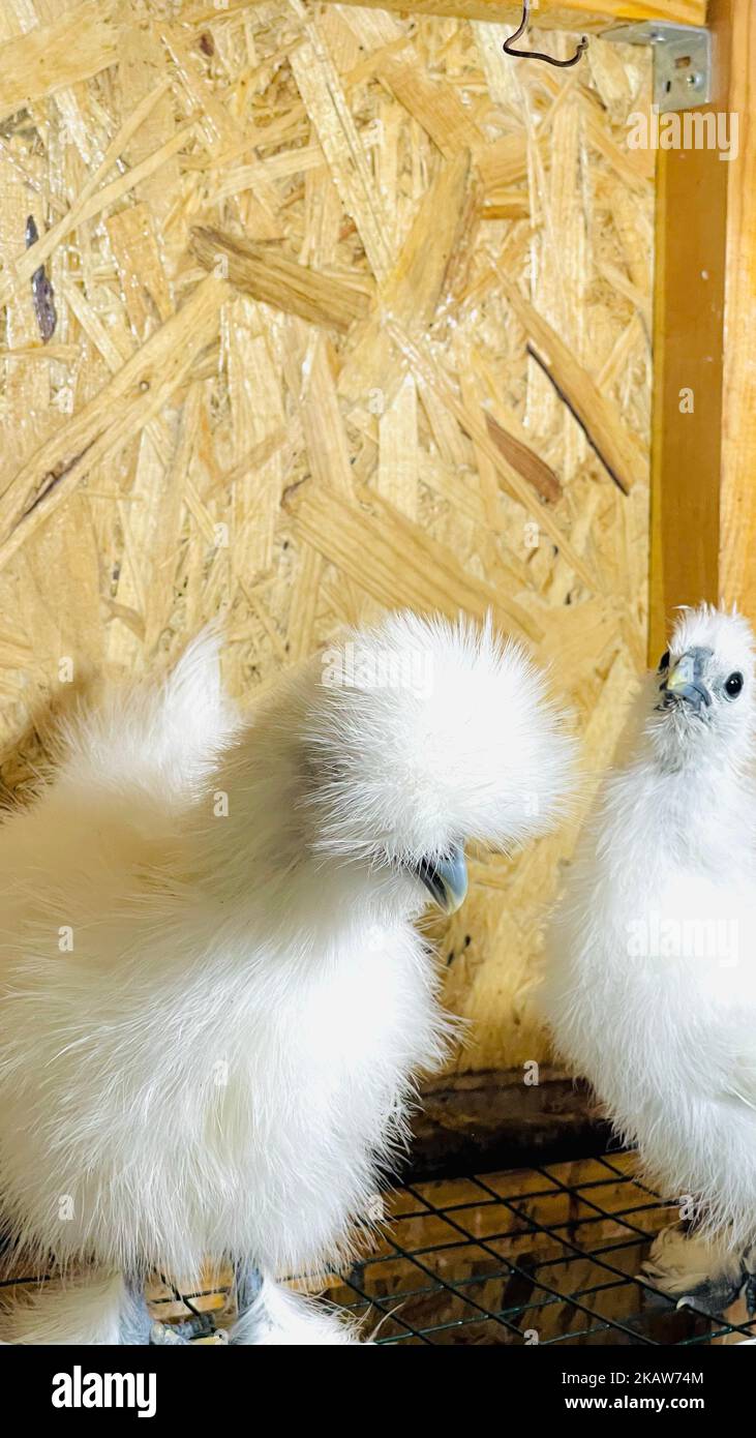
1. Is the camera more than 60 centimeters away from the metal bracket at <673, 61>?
Yep
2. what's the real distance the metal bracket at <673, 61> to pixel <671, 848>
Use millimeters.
362
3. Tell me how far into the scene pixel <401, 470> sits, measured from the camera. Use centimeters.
95.3
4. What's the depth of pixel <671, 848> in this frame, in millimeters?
839
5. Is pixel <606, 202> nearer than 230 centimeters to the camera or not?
Yep
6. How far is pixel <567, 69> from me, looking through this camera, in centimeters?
96.5
